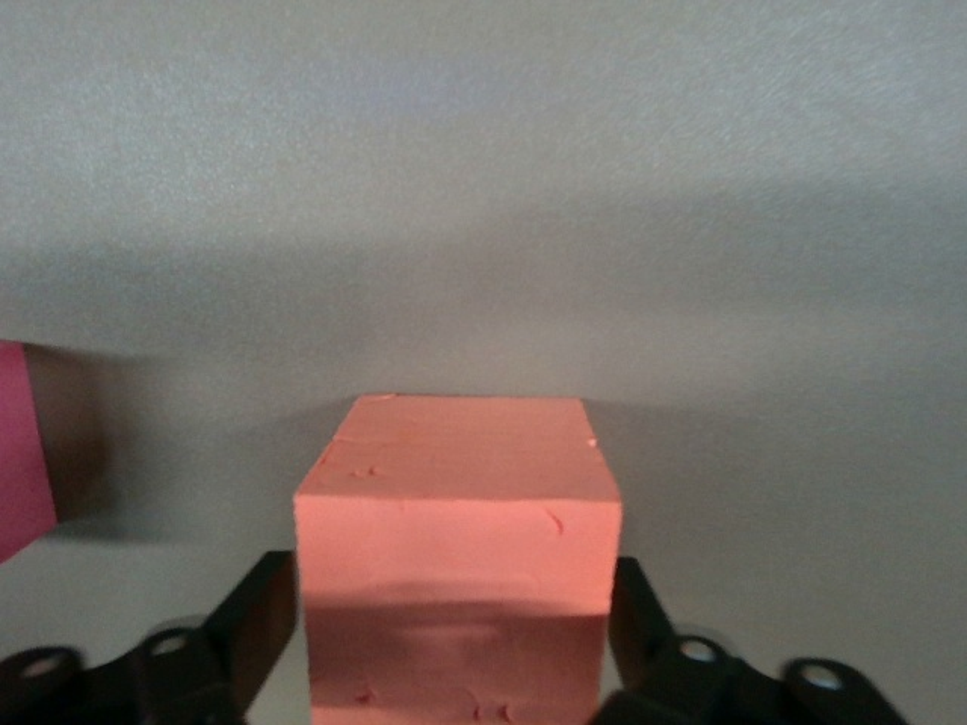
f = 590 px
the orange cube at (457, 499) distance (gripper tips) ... 6.9 cm.
